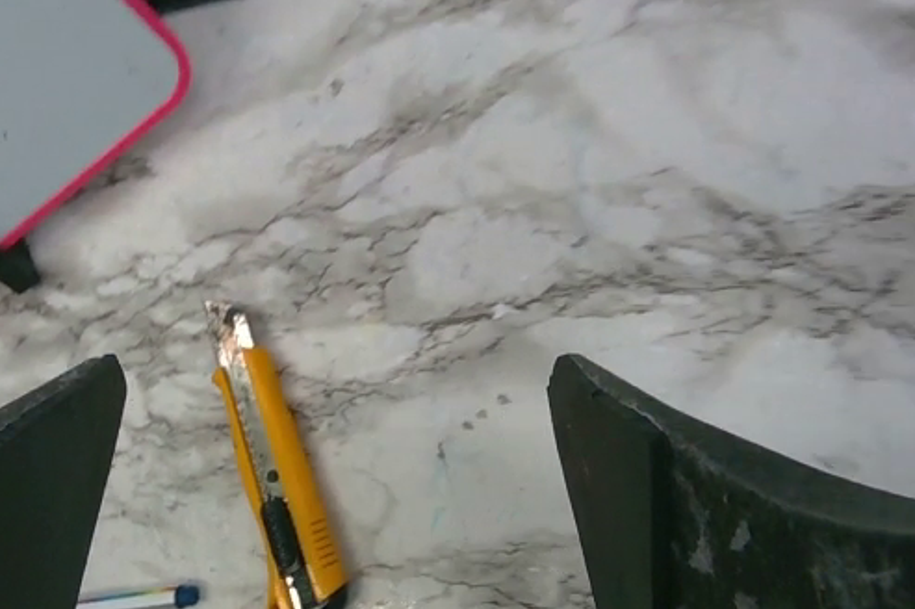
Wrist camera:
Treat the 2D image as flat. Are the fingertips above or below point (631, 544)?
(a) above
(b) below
a
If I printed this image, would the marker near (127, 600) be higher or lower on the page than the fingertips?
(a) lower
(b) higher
a
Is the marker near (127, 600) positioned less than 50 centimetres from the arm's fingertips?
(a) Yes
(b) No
a
